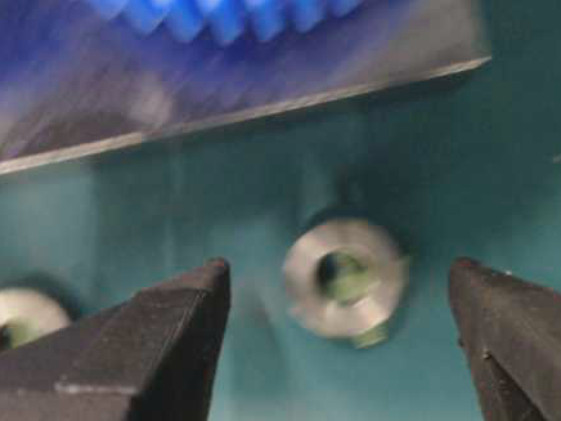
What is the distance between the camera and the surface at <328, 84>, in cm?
~15.4 centimetres.

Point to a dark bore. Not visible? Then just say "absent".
<344, 277>

